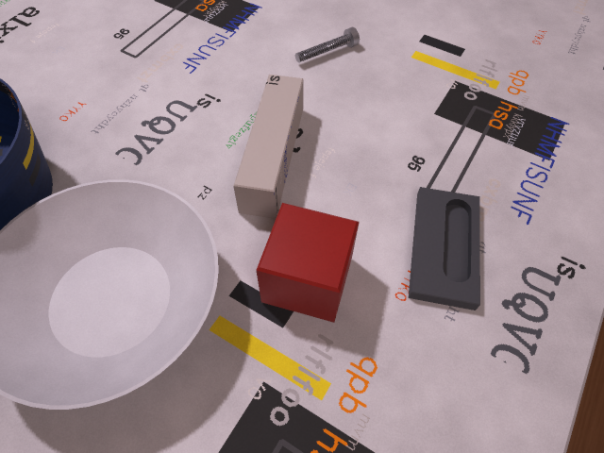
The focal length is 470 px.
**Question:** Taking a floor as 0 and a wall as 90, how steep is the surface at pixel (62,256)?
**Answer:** 38°

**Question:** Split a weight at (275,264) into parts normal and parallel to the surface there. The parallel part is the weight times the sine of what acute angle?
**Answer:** 0°

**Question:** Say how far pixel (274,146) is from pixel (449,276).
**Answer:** 5 inches

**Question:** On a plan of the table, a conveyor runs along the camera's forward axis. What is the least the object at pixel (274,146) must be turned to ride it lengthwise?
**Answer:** 9°

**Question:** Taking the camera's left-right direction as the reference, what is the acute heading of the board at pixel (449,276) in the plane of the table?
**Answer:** 79°

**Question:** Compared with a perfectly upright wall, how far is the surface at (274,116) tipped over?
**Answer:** 90°

